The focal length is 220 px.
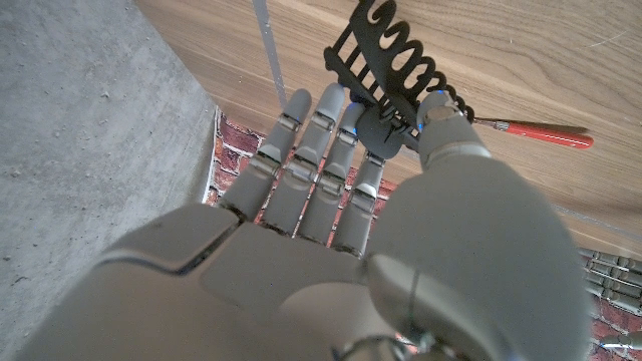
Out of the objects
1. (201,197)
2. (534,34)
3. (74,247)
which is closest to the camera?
(534,34)

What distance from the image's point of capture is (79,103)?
1.023 feet

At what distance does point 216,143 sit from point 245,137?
0.102m

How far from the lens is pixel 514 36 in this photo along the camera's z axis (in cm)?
20.0

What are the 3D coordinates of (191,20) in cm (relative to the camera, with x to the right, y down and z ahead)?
(-19.8, -23.0, 33.0)

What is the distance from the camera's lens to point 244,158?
0.748 meters

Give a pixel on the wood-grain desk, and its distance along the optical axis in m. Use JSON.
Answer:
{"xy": [522, 50], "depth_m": 0.209}

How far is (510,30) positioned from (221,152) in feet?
2.270

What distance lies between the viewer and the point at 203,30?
1.123 feet

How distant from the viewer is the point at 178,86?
18.65 inches

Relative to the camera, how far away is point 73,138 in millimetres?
318

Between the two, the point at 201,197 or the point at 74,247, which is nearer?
the point at 74,247

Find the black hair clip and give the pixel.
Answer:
[391,64]

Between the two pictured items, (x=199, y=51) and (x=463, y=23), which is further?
(x=199, y=51)

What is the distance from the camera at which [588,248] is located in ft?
2.254

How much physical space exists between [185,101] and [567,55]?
2.047 feet

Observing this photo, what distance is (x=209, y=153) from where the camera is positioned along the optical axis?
0.674 m

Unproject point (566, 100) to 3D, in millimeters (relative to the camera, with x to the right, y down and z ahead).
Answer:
(262, -88, 242)

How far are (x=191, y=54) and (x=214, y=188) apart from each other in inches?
14.85
